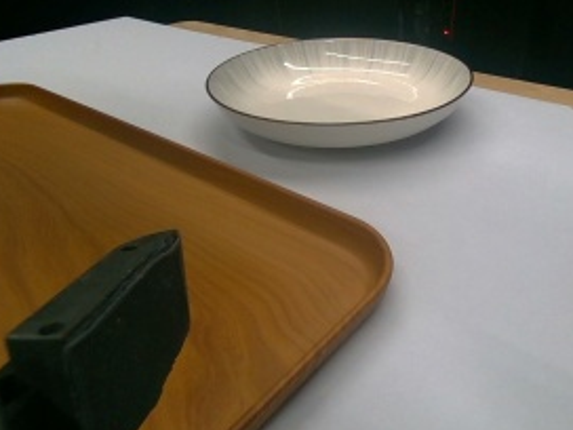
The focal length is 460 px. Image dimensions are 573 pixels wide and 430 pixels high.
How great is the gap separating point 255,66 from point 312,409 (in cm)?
28.5

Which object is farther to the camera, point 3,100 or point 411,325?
point 3,100

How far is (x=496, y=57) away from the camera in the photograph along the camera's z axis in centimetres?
143.5

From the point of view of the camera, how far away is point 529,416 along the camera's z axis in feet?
0.424

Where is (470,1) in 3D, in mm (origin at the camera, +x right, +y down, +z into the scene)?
(566, -658, 1343)

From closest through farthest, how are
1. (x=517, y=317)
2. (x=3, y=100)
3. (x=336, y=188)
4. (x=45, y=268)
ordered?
1. (x=517, y=317)
2. (x=45, y=268)
3. (x=336, y=188)
4. (x=3, y=100)

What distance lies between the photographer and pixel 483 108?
1.070 feet

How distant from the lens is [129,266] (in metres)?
0.078

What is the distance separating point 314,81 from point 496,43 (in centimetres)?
130.8

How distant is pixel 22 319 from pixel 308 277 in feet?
0.352

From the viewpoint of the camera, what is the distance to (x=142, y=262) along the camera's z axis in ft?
0.257

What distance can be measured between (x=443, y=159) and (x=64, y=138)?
0.806ft

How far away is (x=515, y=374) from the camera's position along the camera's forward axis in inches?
5.58

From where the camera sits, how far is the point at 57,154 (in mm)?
301

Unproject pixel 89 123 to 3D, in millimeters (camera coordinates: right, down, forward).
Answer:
(-132, -62, 332)

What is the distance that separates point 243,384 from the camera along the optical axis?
14.8cm

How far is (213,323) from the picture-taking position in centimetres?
17.1

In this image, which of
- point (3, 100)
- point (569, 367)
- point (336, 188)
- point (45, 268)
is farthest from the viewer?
point (3, 100)

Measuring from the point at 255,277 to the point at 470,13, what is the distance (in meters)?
1.466

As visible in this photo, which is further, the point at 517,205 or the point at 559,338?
the point at 517,205

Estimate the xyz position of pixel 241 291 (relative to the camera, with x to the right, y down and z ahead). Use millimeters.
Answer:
(-17, 30, 183)

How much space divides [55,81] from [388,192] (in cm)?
34.3

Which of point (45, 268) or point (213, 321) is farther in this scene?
point (45, 268)
